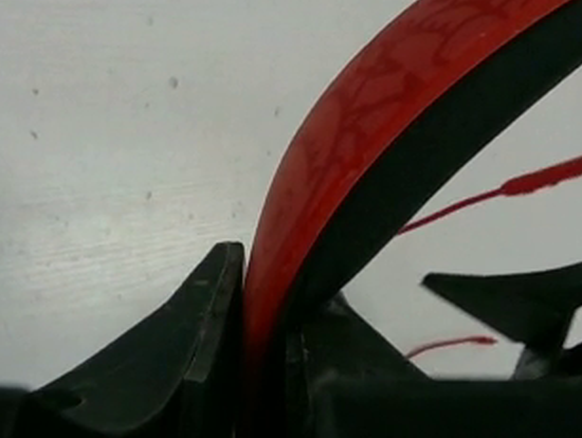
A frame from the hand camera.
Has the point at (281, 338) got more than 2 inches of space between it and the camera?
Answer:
yes
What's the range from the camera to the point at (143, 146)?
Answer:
The point at (143, 146) sits about 20.1 inches away.
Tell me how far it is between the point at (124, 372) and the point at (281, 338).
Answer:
~1.0 inches
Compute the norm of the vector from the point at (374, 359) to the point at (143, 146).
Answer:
It's about 17.5 inches.
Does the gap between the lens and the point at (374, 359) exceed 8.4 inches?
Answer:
no
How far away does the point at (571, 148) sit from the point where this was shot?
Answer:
Roughly 30.8 inches.
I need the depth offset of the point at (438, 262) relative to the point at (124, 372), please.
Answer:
Close to 22.8 inches.
